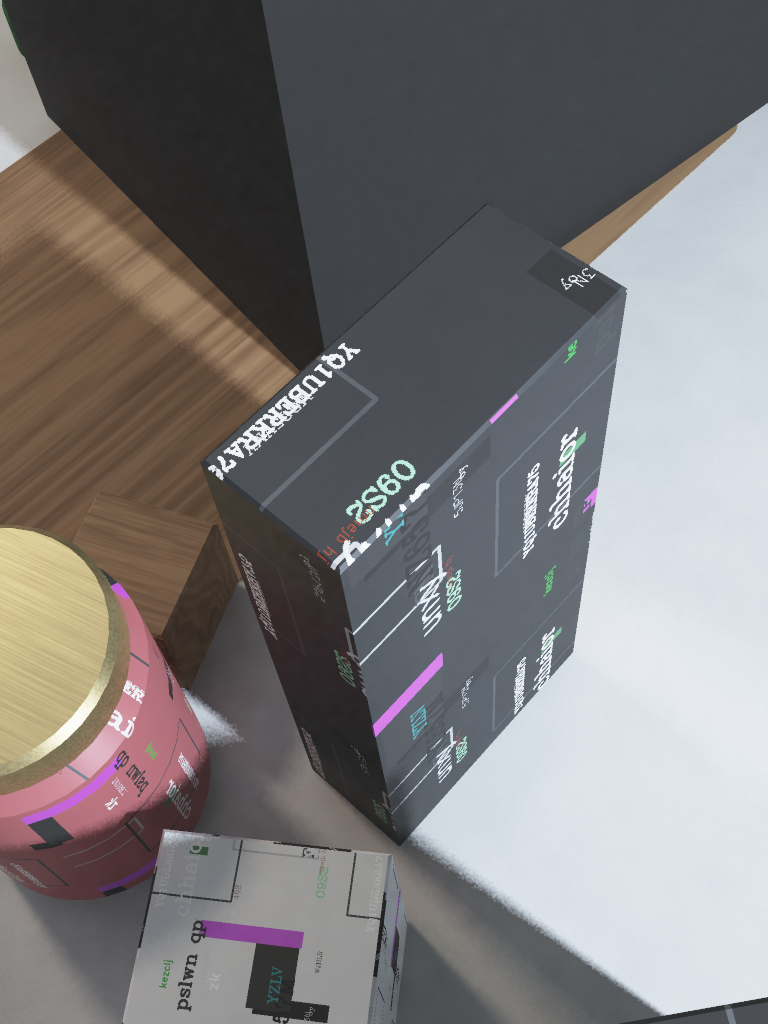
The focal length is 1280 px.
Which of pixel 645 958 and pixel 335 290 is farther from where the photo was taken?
pixel 335 290

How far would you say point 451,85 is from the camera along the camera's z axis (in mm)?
377

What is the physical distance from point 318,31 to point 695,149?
22.6cm

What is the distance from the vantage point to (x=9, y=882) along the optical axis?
1.252 ft

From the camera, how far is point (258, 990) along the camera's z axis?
0.292 m

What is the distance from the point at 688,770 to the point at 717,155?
254 mm

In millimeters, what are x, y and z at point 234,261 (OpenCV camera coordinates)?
(-53, -89, 452)

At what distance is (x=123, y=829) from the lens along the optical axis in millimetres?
337

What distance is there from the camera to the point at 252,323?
1.573 ft

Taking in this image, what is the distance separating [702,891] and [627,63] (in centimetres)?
26.9

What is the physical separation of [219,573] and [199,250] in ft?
0.460

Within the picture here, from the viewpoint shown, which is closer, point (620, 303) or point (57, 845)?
point (620, 303)

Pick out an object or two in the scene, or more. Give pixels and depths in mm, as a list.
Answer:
- box [428,511]: 238 mm

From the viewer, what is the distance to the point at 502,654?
1.115 ft

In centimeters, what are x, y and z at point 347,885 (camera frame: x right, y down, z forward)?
(-0.9, 8.8, 30.2)

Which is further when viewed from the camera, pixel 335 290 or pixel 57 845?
pixel 335 290

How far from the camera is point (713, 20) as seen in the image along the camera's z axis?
0.448 meters

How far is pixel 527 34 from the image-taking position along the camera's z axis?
385mm
